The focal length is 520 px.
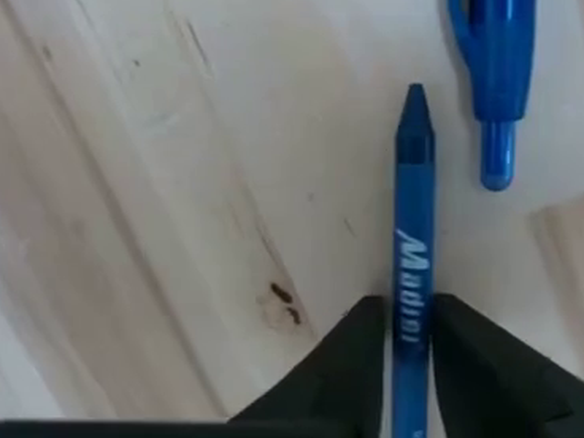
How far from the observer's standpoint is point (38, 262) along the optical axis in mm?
108

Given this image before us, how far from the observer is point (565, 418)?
0.05m

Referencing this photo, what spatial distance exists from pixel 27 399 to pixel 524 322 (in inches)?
4.18

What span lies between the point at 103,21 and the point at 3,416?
3.43 inches

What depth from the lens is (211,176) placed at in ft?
0.32

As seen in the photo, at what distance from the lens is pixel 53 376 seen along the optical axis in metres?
0.12

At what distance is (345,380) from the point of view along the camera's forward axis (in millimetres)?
67

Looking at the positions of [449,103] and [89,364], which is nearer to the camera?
[449,103]

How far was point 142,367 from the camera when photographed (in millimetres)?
111

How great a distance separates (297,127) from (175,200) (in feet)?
0.09

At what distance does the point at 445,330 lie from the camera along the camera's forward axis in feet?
0.29

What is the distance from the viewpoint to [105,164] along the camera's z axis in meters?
0.10

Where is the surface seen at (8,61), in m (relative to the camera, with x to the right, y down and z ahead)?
(-0.050, -0.028, 0.098)

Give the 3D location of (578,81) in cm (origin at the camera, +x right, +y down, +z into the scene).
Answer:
(5.0, -2.4, 8.4)

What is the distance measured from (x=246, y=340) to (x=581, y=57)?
0.08m

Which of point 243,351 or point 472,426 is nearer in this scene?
point 472,426

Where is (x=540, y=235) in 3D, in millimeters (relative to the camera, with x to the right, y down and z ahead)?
(47, 3, 92)

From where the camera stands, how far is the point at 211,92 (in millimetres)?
94

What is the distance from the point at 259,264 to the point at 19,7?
62 millimetres

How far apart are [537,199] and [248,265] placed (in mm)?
56

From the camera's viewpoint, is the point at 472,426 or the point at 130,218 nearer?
the point at 472,426
